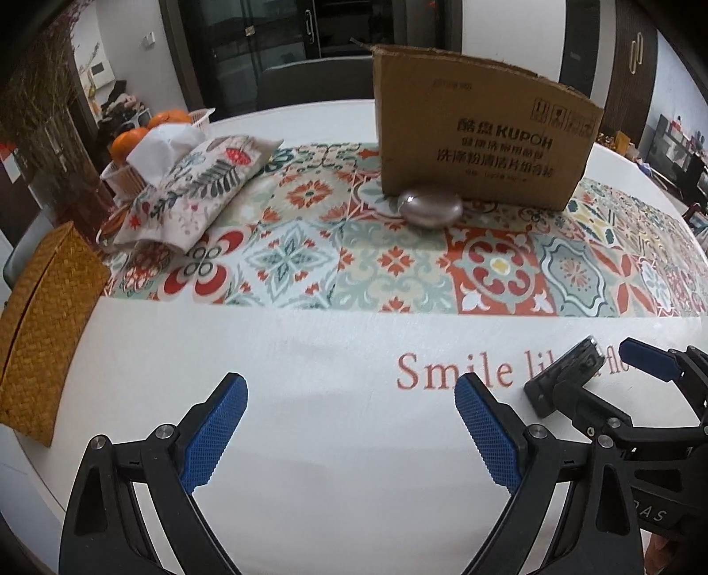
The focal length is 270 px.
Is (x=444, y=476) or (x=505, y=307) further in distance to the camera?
(x=505, y=307)

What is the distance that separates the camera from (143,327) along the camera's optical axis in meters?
0.202

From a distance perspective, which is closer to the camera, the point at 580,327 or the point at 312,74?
the point at 580,327

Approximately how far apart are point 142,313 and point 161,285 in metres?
0.036

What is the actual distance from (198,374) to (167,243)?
126mm

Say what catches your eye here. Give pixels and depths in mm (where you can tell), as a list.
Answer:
- floral tissue cover [195,190]: 232 mm
- brown cardboard box [482,128]: 185 mm
- woven yellow box [40,327]

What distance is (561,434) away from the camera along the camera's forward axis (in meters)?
0.126

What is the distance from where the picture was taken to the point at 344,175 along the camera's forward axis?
301 mm

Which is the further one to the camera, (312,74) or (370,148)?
(312,74)

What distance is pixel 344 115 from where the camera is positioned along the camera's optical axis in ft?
1.471

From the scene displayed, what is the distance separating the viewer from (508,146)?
0.193 metres

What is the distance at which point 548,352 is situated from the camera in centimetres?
16.1

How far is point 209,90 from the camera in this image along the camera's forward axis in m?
1.132

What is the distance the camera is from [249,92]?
1.193 metres

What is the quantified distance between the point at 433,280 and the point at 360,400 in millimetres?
107

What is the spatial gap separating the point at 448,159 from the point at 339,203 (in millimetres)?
118

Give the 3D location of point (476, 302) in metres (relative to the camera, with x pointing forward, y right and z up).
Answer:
(0.190, 0.095, -0.001)

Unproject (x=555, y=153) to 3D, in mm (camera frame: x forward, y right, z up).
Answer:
(184, 204, 147)
